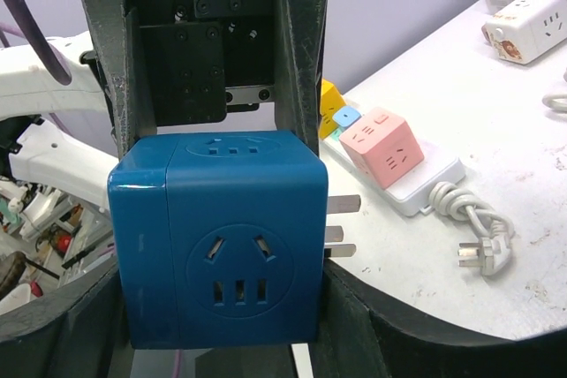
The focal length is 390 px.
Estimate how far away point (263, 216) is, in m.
0.102
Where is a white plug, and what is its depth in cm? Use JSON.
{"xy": [531, 26], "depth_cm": 42.8}
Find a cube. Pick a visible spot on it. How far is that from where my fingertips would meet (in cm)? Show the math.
Where the fingertips would meet: pixel (222, 258), depth ~ 14.9 cm
Cube: pixel (380, 143), depth ~ 40.9 cm
Forward = object depth - fingertip depth = 40.9 - 14.9 = 26.0 cm
Right of the fingertips ~ 16.3 cm
Down from the fingertips ~ -9.1 cm
Distance = sqrt(forward**2 + right**2 + down**2) = sqrt(26.0**2 + 16.3**2 + (-9.1)**2) = 32.0 cm
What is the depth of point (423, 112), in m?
0.524
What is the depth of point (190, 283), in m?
0.108
